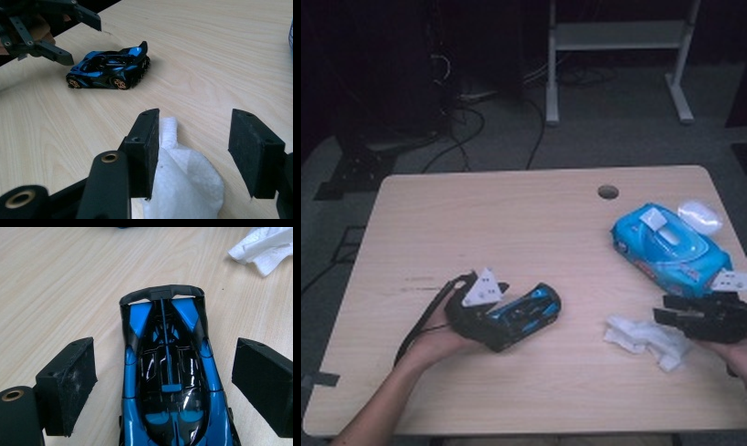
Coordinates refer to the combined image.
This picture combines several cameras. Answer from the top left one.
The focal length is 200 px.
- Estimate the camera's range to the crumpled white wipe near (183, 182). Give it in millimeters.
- 140mm
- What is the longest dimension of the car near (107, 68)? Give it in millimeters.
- 128mm
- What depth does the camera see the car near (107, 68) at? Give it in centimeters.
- 27.1cm
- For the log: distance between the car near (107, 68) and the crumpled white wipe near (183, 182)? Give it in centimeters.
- 19.5cm
